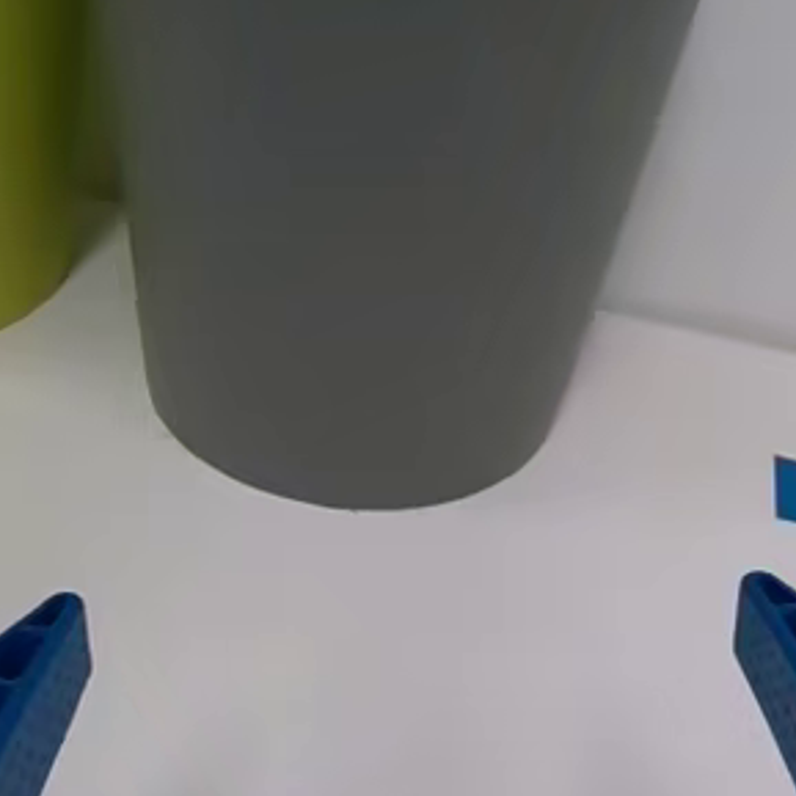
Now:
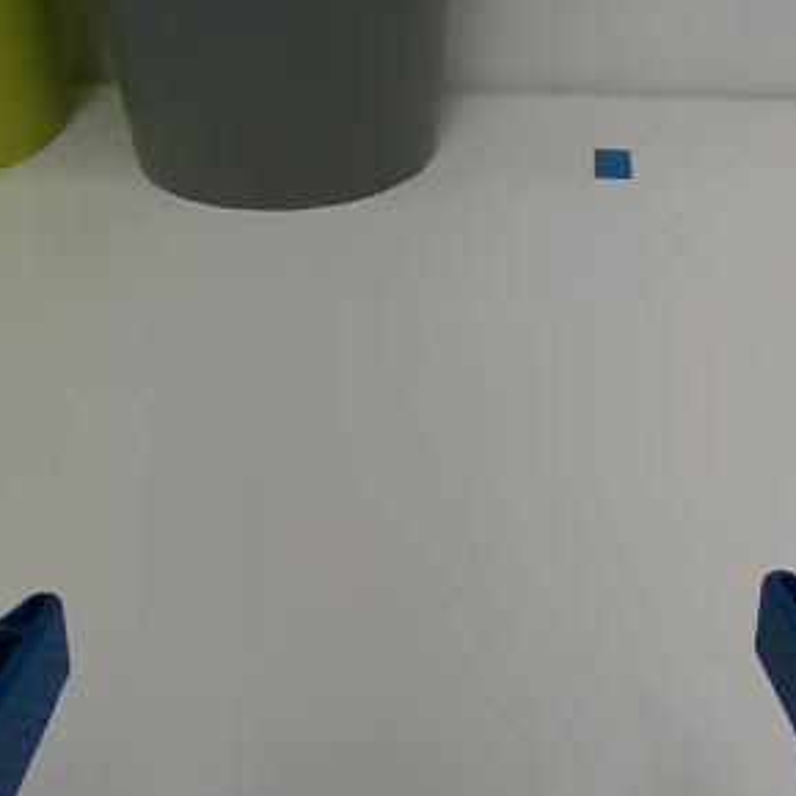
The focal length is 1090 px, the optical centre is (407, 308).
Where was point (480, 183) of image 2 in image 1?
[613, 501]
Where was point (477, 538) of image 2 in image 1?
out of view
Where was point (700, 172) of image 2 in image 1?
out of view
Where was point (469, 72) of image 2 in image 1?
[611, 299]
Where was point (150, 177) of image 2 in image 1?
[160, 413]
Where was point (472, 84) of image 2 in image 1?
[613, 303]
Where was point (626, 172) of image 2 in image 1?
out of view
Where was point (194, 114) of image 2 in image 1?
[219, 362]
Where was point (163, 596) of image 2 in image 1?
out of view
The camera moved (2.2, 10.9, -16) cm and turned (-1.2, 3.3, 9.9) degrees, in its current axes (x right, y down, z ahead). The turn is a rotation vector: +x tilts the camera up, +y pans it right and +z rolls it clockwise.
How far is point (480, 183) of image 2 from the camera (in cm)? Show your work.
Match in image 1: (613, 501)
Lens distortion: small
Corrected for the turn = (613, 501) rotated by (1.2, -3.3, -9.9) degrees = (576, 443)
Disparity in y = 443 − 183 = 260 px
Pixels from centre = 443 − 308 = 135 px
Depth = (focal length × move down − pixels from centre × move ahead) / disparity = (1090 × 10.9 − 135 × (-16)) / 260 = (11881 − (-2160)) / 260 = 14041 / 260 = 54.0 cm
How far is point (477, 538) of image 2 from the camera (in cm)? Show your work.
Match in image 1: out of view, so can't triangulate
Depth by eye ≈ 31.6 cm
